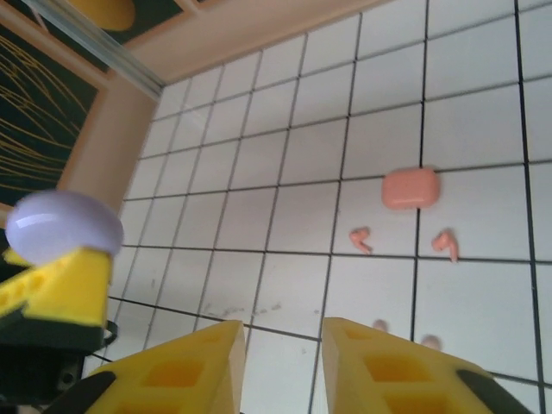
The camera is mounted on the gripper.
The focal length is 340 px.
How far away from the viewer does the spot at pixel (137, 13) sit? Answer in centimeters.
Approx. 68 centimeters.
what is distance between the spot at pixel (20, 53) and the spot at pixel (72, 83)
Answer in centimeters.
Approx. 10 centimeters.
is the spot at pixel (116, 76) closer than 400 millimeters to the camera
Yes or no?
No.
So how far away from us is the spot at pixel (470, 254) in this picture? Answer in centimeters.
Approx. 33 centimeters.
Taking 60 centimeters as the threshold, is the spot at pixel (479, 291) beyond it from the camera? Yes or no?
No.
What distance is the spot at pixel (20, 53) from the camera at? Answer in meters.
Approx. 0.65 meters.
